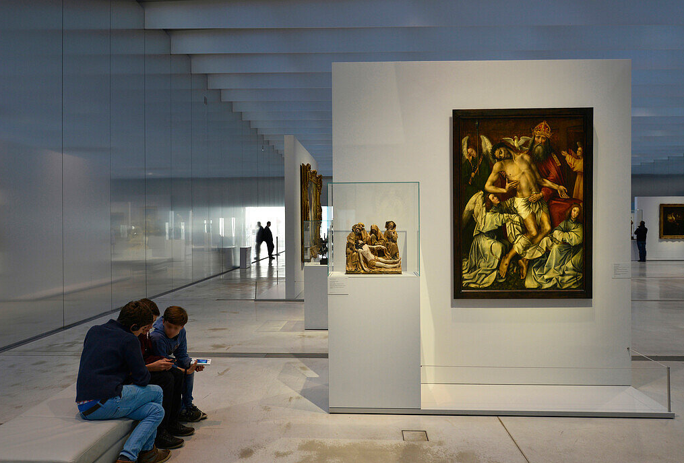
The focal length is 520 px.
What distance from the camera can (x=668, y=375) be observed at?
5119mm

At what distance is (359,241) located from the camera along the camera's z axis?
17.9 ft

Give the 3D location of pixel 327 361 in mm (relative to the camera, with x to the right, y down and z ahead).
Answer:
(-209, 1827, 7253)

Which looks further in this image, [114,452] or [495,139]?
[495,139]

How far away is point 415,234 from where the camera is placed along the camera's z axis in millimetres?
5533

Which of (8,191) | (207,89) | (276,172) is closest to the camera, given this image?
(8,191)

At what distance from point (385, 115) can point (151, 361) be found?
3.69 m

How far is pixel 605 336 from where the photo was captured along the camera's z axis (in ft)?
19.9

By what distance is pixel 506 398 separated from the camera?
5.51 m

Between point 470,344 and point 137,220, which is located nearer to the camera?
point 470,344

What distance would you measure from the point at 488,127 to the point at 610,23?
741 cm

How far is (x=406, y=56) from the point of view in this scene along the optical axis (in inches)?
567

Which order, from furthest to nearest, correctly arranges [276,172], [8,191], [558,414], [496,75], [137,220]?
1. [276,172]
2. [137,220]
3. [8,191]
4. [496,75]
5. [558,414]

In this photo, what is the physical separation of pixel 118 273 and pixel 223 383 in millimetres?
6626

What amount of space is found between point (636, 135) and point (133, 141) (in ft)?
76.2

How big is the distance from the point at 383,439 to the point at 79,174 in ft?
26.7

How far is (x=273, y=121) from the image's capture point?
23.2 m

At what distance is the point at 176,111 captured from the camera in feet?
49.5

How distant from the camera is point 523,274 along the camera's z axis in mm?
5973

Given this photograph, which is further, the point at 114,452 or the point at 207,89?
the point at 207,89

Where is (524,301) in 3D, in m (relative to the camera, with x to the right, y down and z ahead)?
(2.14, 0.82, 6.06)

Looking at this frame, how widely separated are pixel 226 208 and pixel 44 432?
56.9 ft

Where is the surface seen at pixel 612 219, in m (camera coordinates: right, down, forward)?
(3.14, -0.14, 6.02)
